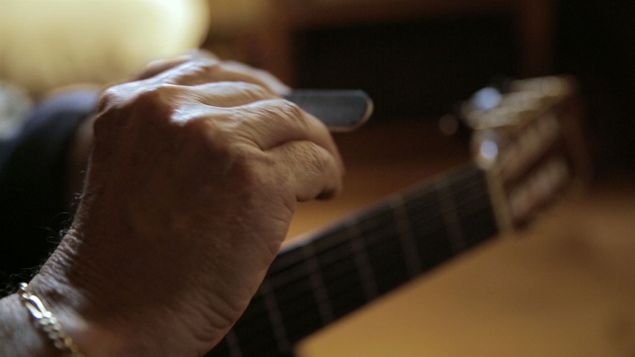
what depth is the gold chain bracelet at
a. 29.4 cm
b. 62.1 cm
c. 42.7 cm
c
